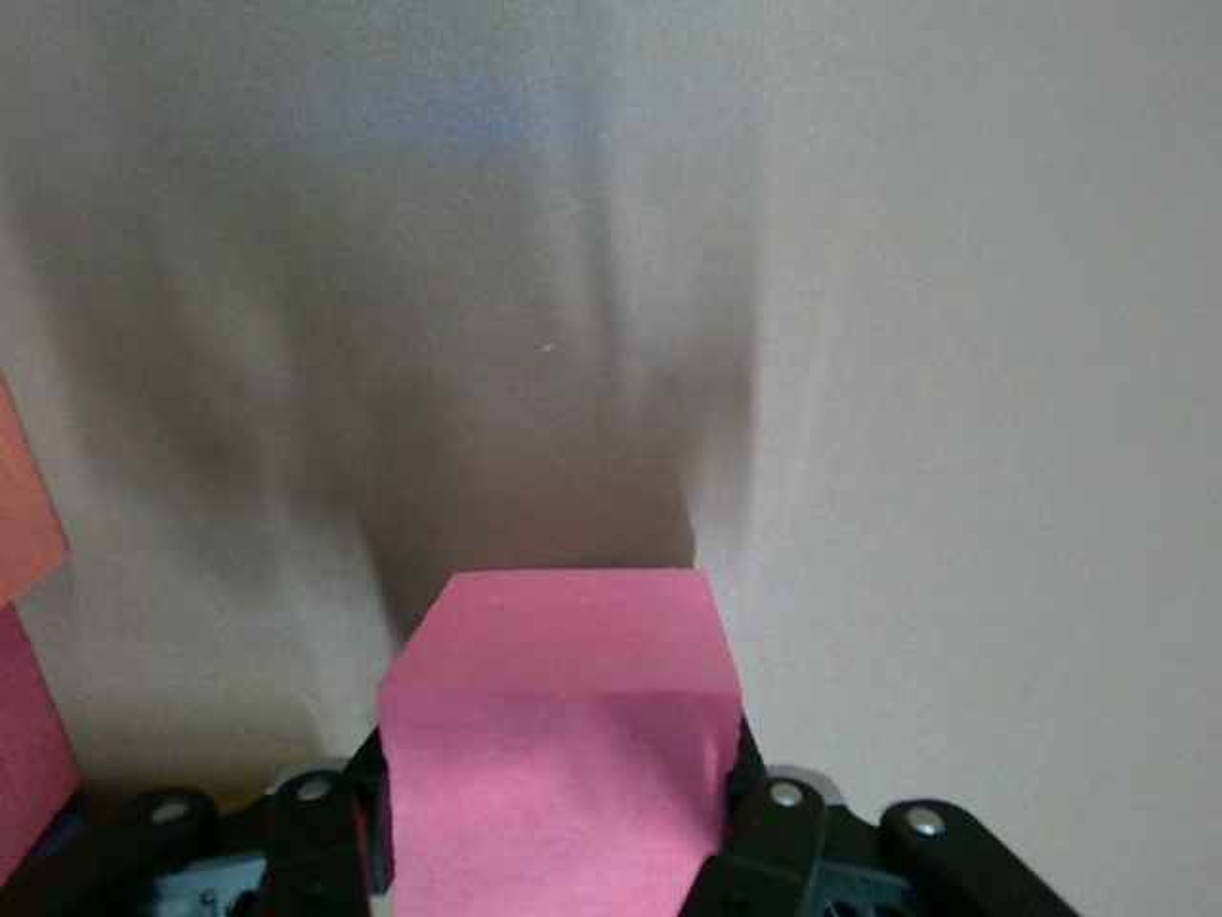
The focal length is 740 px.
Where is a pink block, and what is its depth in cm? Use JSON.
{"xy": [562, 705], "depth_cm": 11.3}
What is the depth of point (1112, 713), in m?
0.21
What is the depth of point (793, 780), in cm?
11.8
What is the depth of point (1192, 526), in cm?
19.3
